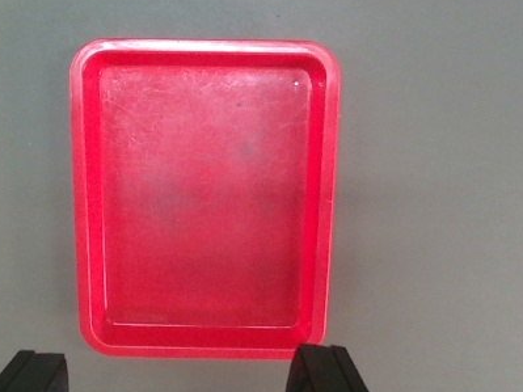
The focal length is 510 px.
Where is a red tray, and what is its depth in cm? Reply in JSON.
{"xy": [203, 139], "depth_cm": 53.2}
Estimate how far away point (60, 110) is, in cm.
53.2
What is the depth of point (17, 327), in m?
0.580
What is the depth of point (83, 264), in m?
0.537
